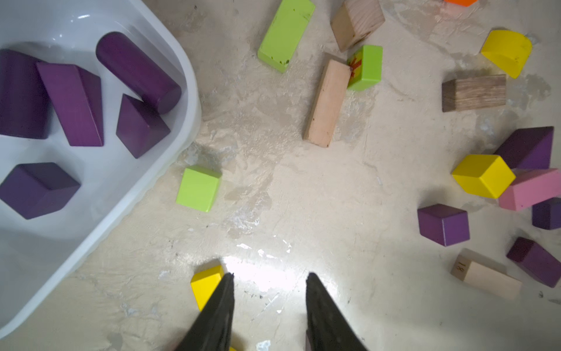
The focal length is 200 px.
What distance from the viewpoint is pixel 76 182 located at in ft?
0.58

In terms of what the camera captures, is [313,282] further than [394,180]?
No

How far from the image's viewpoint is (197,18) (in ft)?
0.60

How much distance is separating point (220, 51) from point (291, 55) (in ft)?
0.22

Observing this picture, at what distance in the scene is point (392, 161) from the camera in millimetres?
215

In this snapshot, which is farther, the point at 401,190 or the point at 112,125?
the point at 401,190

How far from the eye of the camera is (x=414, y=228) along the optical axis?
224mm

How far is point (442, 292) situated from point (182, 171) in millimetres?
326

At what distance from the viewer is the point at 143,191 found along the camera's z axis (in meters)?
0.14

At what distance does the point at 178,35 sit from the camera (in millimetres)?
183

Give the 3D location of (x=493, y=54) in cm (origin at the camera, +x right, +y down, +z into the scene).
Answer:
(24.0, -11.6, 21.1)

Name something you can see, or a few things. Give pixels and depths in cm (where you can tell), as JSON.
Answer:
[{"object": "green cube", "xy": [199, 187], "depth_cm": 16.6}, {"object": "storage bin", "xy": [187, 100]}]

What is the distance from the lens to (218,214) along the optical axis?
200 mm

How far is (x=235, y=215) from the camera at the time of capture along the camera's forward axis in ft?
0.66

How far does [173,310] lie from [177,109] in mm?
192

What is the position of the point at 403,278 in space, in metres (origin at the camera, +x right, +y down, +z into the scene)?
(0.154, 0.118, 0.228)

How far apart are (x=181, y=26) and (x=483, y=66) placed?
1.050 ft

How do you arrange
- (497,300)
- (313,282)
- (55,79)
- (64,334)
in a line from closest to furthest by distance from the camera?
1. (313,282)
2. (55,79)
3. (64,334)
4. (497,300)
